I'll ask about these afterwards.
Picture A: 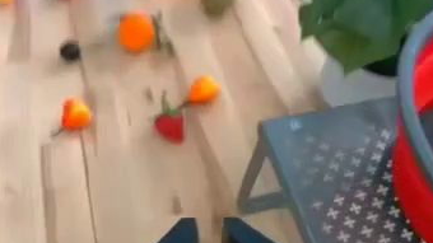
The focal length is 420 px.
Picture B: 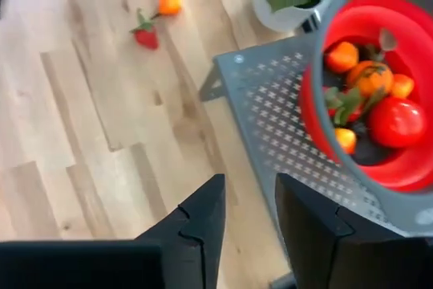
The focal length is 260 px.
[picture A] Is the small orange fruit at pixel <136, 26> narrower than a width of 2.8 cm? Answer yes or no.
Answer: No
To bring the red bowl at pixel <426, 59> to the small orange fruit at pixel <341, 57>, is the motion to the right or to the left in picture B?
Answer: Left
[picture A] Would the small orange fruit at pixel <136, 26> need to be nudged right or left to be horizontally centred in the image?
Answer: Right
